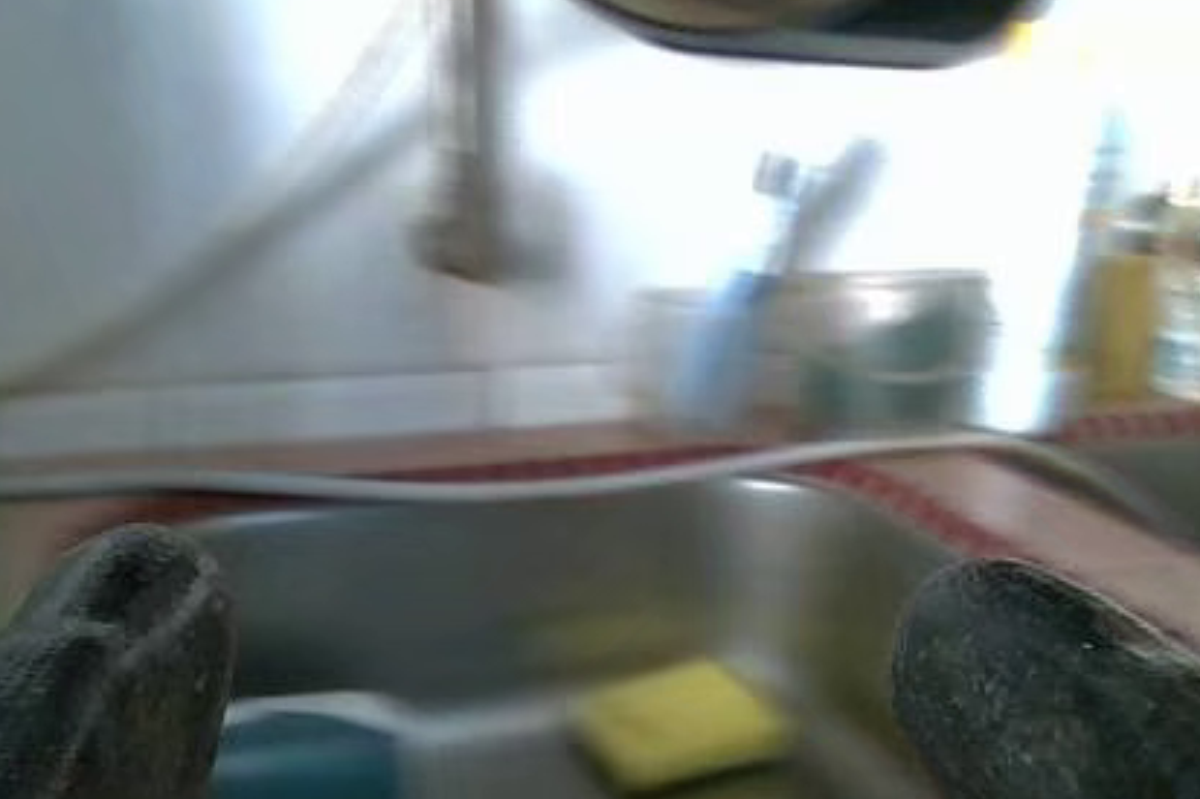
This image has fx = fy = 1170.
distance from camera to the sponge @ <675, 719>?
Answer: 63.5 cm
